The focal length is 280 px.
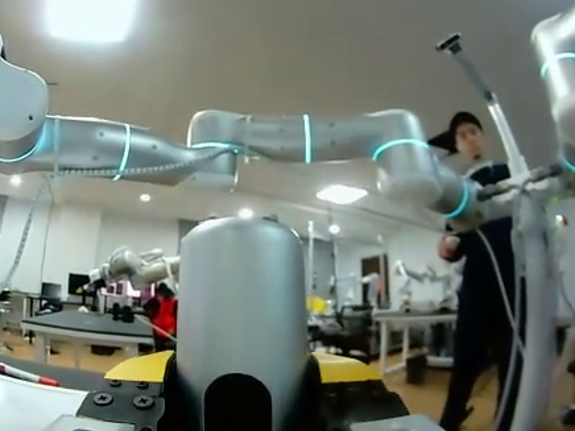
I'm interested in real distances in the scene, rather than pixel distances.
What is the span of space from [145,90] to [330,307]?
14.238 feet

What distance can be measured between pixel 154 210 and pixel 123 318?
3396 millimetres

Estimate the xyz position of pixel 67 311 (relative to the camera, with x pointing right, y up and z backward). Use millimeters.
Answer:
(-1580, -689, -1481)

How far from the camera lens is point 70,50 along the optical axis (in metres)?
1.387

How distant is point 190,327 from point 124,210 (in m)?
5.114

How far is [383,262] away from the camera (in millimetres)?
5154

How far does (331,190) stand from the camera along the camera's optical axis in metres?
4.296

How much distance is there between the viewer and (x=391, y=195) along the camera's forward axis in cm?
53.4

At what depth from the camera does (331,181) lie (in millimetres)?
4043

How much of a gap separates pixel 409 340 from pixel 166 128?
4.024 meters

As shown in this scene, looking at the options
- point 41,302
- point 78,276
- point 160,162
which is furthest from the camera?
point 78,276

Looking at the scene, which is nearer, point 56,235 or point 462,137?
point 462,137

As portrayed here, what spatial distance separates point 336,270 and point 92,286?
14.075ft

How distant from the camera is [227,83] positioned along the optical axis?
216.8 cm

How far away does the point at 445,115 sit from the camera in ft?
8.275

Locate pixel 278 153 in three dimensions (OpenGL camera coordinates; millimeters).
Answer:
(-15, 124, -549)

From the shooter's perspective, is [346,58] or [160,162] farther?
[346,58]

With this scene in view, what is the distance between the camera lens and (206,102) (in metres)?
2.365

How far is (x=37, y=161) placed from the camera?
28.4 cm

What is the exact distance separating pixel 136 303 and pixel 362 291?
402.5 cm

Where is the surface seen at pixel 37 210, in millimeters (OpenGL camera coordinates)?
(-4250, 186, -3386)

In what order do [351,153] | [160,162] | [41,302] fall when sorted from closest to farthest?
[160,162], [351,153], [41,302]

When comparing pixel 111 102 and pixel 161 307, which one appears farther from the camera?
pixel 161 307
